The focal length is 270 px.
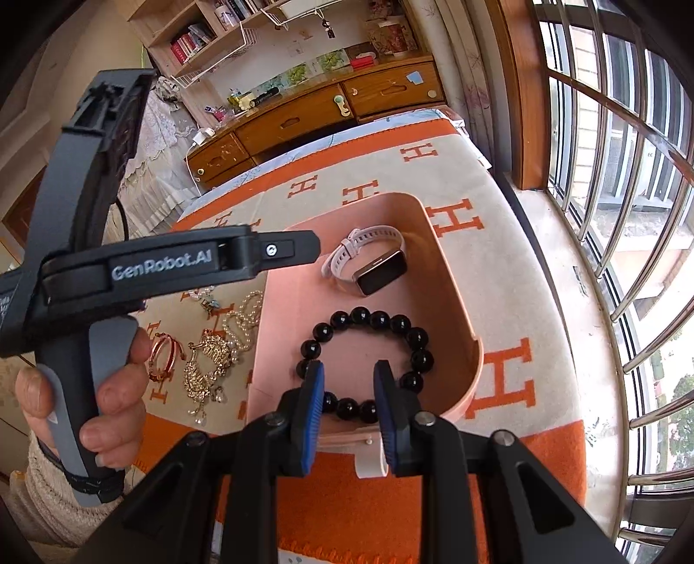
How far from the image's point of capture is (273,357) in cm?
17.6

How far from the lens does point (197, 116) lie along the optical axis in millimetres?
1019

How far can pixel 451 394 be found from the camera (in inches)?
5.53

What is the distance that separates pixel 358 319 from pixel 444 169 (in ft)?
0.70

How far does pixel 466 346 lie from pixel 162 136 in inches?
62.67

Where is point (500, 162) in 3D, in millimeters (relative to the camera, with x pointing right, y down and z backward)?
(570, -510, -775)

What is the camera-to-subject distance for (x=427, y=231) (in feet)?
0.59

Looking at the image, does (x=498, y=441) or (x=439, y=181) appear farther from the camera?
(x=439, y=181)

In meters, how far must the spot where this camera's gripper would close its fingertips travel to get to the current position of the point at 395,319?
0.06

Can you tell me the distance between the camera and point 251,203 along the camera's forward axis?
0.41m

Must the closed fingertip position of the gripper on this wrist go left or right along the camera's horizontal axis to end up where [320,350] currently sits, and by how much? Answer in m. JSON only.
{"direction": "left", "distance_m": 0.021}

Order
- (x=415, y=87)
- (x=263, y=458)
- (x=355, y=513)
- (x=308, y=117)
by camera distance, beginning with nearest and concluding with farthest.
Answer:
(x=263, y=458) → (x=355, y=513) → (x=415, y=87) → (x=308, y=117)

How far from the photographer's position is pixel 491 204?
0.707ft

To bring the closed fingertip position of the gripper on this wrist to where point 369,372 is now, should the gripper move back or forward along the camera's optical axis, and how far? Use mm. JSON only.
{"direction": "forward", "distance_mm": 44}

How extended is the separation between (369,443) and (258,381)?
77 mm

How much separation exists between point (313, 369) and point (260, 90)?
166.2 centimetres

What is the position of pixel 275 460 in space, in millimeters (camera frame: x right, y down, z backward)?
(-21, 47, -65)

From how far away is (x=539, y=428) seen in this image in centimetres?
11.1

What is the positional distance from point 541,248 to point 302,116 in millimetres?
927

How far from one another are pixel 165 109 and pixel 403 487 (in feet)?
5.45

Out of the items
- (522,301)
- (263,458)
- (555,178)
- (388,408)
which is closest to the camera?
(263,458)

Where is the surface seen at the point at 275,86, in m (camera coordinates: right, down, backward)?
(-0.407, -1.200, -1.101)

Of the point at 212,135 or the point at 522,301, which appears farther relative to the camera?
the point at 212,135

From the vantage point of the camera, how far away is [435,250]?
0.17m

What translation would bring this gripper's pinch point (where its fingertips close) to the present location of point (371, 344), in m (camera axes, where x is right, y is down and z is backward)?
(0.015, -0.005, -0.056)

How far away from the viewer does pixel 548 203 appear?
598 mm

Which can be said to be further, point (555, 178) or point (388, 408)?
point (555, 178)
